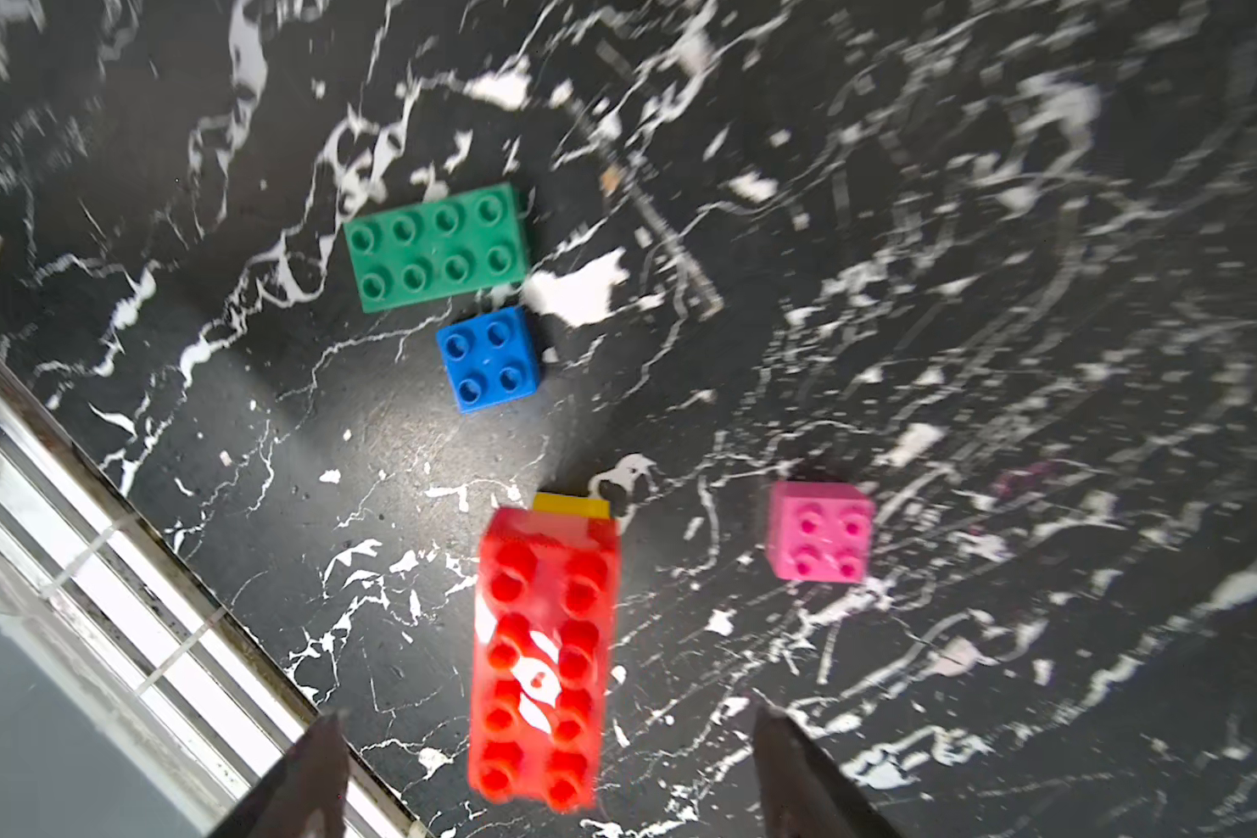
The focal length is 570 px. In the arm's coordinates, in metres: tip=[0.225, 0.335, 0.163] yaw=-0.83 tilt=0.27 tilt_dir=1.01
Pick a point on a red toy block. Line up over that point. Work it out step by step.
Red toy block: pixel (550, 556)
Spot straight below the gripper: (572, 635)
Offset right in the picture ≈ -0.004 m
Offset up in the picture ≈ 0.018 m
Picture right, in the arm's axes = (cos(yaw), sin(yaw)) = (cos(-0.83), sin(-0.83)) = (0.675, -0.738)
Picture up, in the arm's axes = (-sin(yaw), cos(yaw)) = (0.738, 0.675)
Move = offset right × picture right + offset up × picture up = -0.004 × (0.675, -0.738) + 0.018 × (0.738, 0.675) = (0.011, 0.015) m
Target = tip + move = (0.225, 0.335) + (0.011, 0.015) = (0.236, 0.350) m
Distance to move = √(0.011² + 0.015²) = 0.019 m
Lined up before the move (within 0.02 m)? 0.019 < 0.02, so yes
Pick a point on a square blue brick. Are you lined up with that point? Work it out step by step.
Square blue brick: pixel (488, 348)
Spot straight below the gripper: (572, 635)
Offset right in the picture ≈ -0.038 m
Offset up in the picture ≈ 0.051 m
Picture right, in the arm's axes = (cos(yaw), sin(yaw)) = (cos(-0.83), sin(-0.83)) = (0.675, -0.738)
Picture up, in the arm's axes = (-sin(yaw), cos(yaw)) = (0.738, 0.675)
Move = offset right × picture right + offset up × picture up = -0.038 × (0.675, -0.738) + 0.051 × (0.738, 0.675) = (0.012, 0.062) m
Target = tip + move = (0.225, 0.335) + (0.012, 0.062) = (0.237, 0.397) m
Distance to move = √(0.012² + 0.062²) = 0.063 m
Lined up (within 0.02 m)? 0.063 ≥ 0.02, so no
